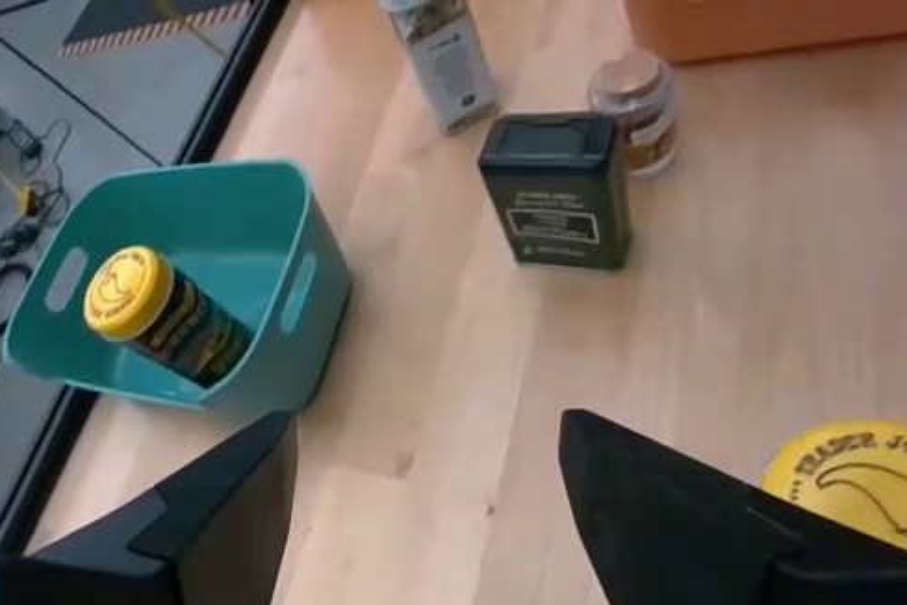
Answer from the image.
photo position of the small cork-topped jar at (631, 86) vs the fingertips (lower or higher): higher
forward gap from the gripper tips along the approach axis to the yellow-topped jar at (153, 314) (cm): 18
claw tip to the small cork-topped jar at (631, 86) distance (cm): 25
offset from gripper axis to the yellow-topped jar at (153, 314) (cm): left: 11, then down: 3
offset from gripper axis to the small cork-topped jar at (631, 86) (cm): right: 12, then up: 7
